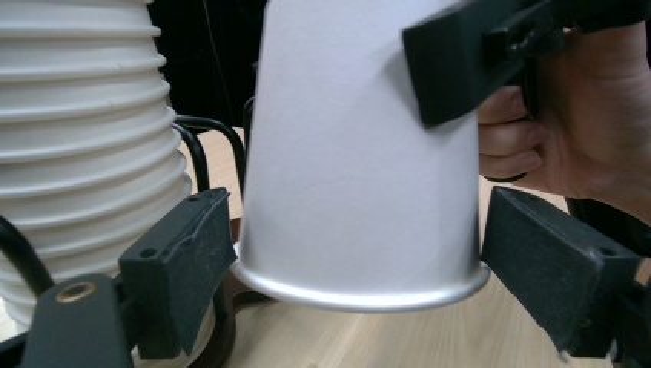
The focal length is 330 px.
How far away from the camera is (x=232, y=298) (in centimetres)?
22.7

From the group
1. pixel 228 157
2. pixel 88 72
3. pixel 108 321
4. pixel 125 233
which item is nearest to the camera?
pixel 108 321

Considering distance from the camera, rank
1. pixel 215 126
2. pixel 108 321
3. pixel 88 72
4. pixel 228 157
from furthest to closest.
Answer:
1. pixel 228 157
2. pixel 215 126
3. pixel 88 72
4. pixel 108 321

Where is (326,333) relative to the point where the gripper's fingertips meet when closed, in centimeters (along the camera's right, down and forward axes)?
(-0.9, 8.9, 10.0)

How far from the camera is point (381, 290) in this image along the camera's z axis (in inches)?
3.52

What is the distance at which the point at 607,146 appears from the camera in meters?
0.145

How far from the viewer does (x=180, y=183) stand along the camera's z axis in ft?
0.527

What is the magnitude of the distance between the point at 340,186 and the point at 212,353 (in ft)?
0.507

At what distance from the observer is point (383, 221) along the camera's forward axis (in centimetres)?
8.8

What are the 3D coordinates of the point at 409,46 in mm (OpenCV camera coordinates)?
(18, -30, 73)

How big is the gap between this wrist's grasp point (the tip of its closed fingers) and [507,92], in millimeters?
90

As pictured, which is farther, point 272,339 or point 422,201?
point 272,339

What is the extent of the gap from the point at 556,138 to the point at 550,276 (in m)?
0.118

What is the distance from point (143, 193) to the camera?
13.5cm

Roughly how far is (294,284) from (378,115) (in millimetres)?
52

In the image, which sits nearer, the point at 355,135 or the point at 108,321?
the point at 108,321

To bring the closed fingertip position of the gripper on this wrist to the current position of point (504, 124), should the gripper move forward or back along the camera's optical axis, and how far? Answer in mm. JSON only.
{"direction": "forward", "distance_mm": 41}

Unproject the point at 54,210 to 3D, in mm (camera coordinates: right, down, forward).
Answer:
(-97, 10, 118)

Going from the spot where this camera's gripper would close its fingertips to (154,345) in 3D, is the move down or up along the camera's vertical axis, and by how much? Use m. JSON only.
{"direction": "down", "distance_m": 0.027}

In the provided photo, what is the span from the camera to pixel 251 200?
0.320ft

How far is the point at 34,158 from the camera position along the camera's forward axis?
10.7 cm

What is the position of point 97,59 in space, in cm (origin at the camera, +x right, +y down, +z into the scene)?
(-7.7, -4.2, 11.2)

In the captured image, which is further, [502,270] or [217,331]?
[217,331]

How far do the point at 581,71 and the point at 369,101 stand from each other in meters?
0.107

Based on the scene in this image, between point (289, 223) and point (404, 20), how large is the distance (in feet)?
0.195

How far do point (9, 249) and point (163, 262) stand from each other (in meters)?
0.080

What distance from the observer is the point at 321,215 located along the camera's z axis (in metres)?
0.089
